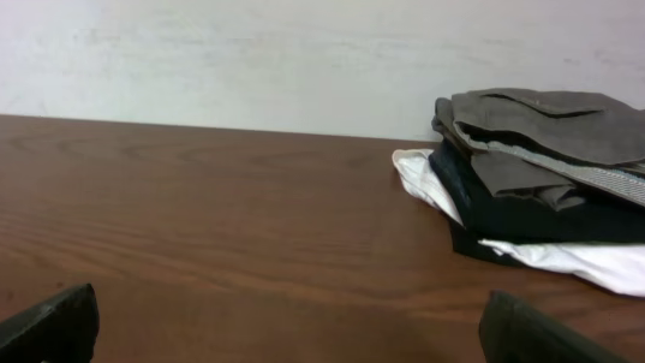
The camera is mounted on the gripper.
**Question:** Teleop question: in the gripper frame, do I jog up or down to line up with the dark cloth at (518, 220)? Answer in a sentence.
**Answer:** In the gripper frame, pointing straight at the dark cloth at (518, 220) requires the gripper to move down.

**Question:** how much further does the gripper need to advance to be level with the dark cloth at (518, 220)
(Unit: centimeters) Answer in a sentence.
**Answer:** The approach-axis offset between the TCP and the dark cloth at (518, 220) is 22.8 cm.

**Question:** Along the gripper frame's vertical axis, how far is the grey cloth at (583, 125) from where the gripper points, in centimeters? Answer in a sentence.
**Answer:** The gripper's vertical error to the grey cloth at (583, 125), expressed in its own frame, is 4.0 cm down.

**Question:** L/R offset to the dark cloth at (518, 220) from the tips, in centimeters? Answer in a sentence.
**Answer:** Relative to the jaws, the side-to-side position of the dark cloth at (518, 220) is 20.2 cm right.

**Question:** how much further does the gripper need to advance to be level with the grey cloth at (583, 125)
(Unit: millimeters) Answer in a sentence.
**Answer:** Depth-wise, along the approach, the grey cloth at (583, 125) lies in front of the fingers by 293 mm.

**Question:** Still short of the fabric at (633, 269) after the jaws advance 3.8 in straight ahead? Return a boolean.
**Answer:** true

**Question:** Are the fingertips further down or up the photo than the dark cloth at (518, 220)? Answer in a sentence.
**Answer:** In the photo, the fingertips appear further down.

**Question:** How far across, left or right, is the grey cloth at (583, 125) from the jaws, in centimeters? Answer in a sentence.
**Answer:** The lateral shift required before the jaws line up with the grey cloth at (583, 125) is 28.4 cm right.

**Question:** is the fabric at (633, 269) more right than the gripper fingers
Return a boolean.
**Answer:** true

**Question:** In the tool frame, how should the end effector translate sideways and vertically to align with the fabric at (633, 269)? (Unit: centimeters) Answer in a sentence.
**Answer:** To center the fabric at (633, 269) on the tool axis, the gripper moves 28.0 cm right and 12.9 cm down.

